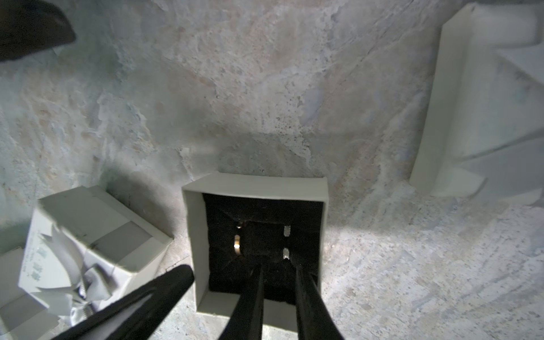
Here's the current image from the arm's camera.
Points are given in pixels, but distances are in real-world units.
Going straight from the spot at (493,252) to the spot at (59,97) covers 11.9 inches.
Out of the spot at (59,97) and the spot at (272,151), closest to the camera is the spot at (272,151).
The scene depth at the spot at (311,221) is 4.0 inches.
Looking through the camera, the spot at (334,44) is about 4.0 inches away.
